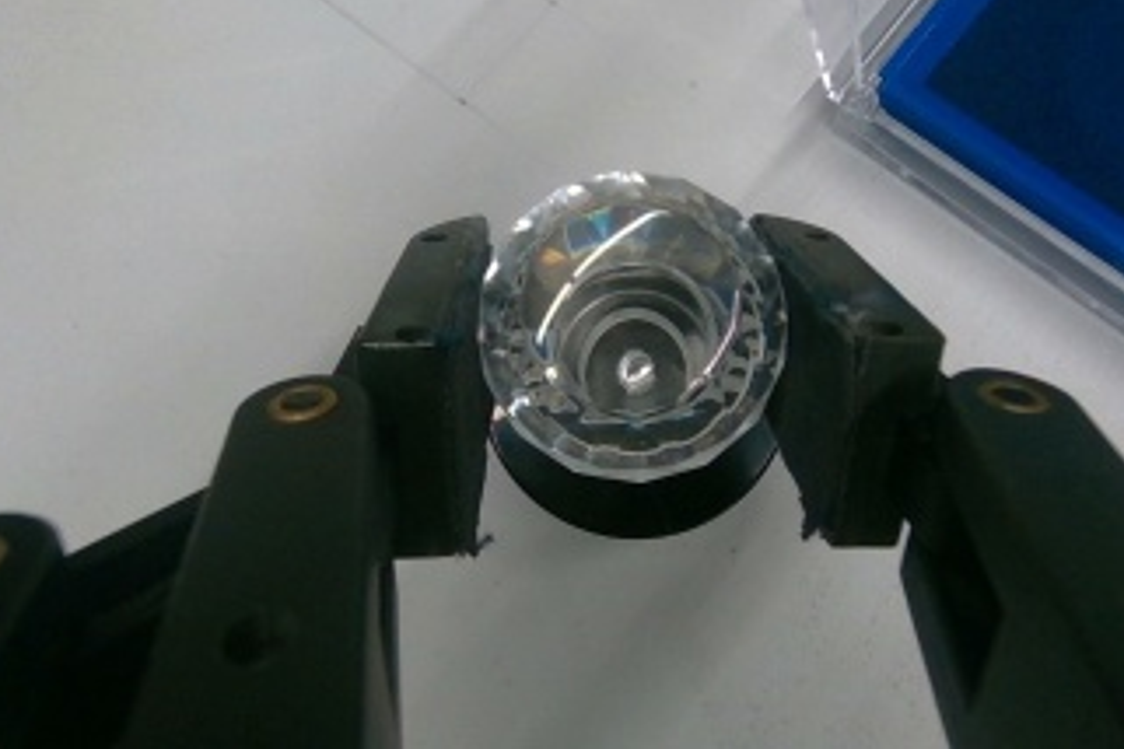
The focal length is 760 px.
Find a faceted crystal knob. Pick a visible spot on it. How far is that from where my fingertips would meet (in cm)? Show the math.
Where the fingertips would meet: pixel (615, 297), depth ≈ 10.8 cm
Faceted crystal knob: pixel (635, 316), depth ≈ 9.2 cm
Forward = object depth − fingertip depth = 9.2 − 10.8 = -1.6 cm
Right of the fingertips ≈ 0.2 cm
Down from the fingertips ≈ 0.3 cm
Total distance = √(forward² + right² + down²) = √((-1.6)² + 0.2² + 0.3²) = 1.6 cm
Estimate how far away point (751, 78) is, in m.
0.16
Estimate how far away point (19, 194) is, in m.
0.17
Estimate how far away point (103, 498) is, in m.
0.15
